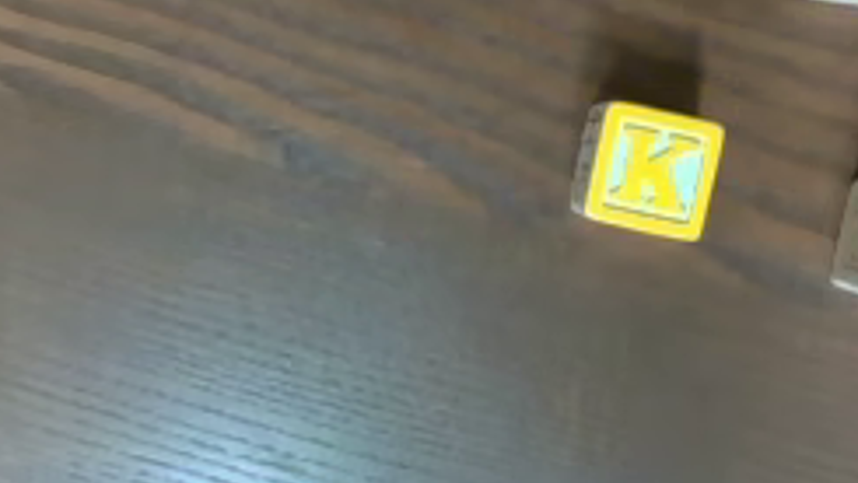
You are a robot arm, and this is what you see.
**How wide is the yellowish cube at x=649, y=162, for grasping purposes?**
Probably around 3.3 centimeters.

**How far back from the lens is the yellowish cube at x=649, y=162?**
The depth is 28.5 centimeters.

